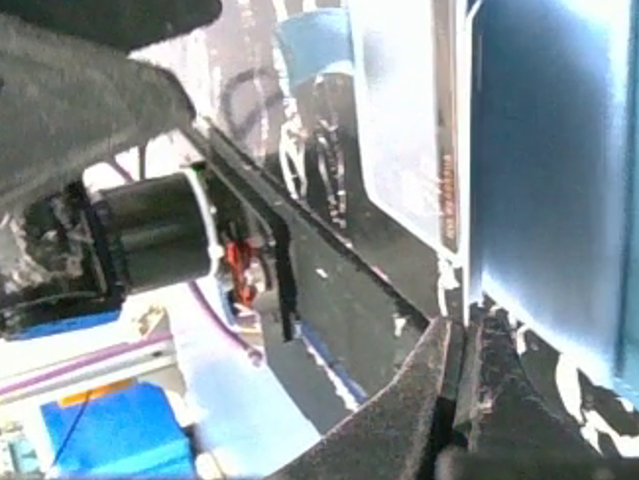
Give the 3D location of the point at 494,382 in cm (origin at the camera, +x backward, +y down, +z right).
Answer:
(-10.6, 1.8, 2.2)

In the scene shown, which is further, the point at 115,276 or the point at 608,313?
the point at 115,276

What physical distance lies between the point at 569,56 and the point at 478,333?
7.2 centimetres

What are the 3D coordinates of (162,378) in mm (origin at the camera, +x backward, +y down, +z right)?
(-876, 134, -146)

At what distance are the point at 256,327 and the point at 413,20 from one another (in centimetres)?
32.0

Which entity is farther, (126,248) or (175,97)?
(126,248)

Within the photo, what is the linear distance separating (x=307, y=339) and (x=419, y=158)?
203 mm

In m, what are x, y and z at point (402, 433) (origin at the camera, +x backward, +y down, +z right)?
(-0.091, 0.021, 0.009)

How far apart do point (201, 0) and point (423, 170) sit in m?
0.075

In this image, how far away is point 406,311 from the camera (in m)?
0.320

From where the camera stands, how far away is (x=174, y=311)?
2.634ft

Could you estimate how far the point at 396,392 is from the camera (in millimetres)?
107

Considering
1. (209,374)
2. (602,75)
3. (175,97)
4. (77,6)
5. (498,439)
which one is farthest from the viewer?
(209,374)

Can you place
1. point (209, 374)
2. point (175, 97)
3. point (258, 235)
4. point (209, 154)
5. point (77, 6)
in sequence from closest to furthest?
point (175, 97) → point (77, 6) → point (258, 235) → point (209, 154) → point (209, 374)

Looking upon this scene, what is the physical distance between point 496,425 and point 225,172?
411 millimetres

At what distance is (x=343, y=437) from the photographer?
9.4cm

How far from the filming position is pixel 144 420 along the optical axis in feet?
2.909

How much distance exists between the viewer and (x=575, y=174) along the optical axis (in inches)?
7.05

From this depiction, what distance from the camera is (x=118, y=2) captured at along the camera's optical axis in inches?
9.46

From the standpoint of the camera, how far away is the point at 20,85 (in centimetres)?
18.3

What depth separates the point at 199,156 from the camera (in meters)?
0.527

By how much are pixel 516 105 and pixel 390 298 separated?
0.146m
